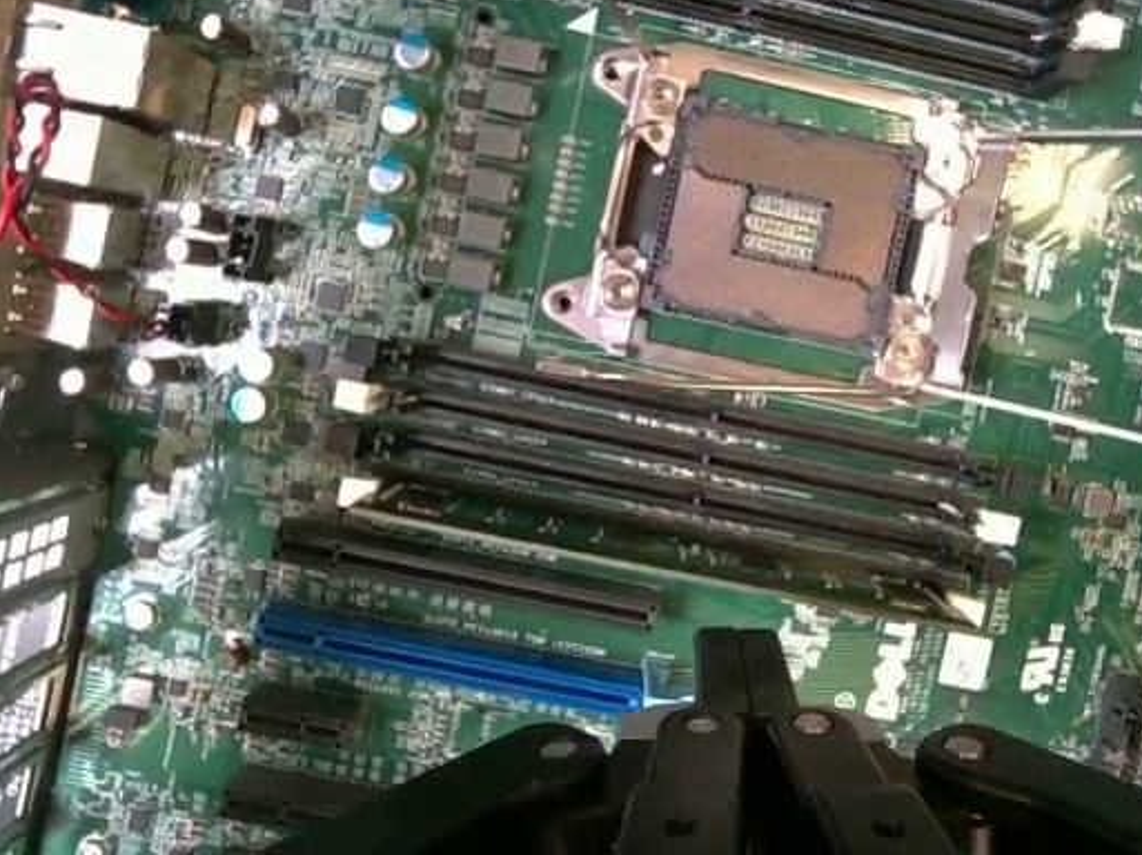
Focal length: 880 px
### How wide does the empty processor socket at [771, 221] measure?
Probably around 0.059 metres.

